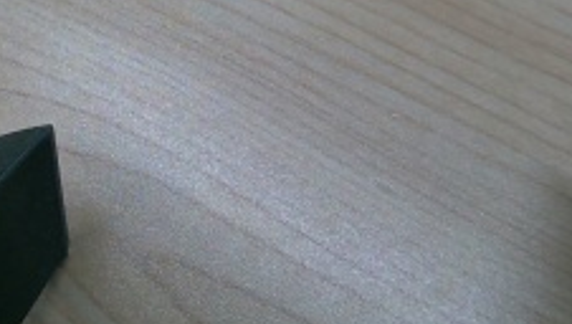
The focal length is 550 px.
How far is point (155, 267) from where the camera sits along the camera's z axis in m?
0.097

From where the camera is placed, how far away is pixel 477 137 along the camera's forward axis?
106 millimetres

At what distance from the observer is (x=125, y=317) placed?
9.4 centimetres

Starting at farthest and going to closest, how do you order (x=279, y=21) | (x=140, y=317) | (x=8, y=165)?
1. (x=279, y=21)
2. (x=140, y=317)
3. (x=8, y=165)

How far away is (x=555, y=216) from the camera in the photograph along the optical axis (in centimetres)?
10.1

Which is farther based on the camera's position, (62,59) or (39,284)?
(62,59)

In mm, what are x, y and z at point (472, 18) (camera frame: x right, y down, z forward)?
(40, -31, 116)

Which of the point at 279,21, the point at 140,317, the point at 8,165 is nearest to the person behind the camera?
the point at 8,165

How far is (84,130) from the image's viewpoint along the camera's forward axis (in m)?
0.106

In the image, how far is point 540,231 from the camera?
0.100 meters

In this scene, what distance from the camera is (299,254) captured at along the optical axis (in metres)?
0.098

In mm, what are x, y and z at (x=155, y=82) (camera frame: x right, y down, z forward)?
(-26, -16, 110)

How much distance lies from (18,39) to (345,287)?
0.274 ft

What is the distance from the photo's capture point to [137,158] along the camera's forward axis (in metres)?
0.104

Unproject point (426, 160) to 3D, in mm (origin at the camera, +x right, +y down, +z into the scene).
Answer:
(26, 0, 105)

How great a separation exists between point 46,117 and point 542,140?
3.81 inches

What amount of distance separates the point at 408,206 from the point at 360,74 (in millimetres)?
28

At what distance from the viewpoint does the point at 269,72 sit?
11.1 centimetres

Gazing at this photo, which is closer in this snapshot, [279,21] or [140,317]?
[140,317]

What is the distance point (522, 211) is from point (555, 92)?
0.027 metres

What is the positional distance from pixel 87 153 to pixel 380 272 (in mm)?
59

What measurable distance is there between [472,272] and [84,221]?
69 mm
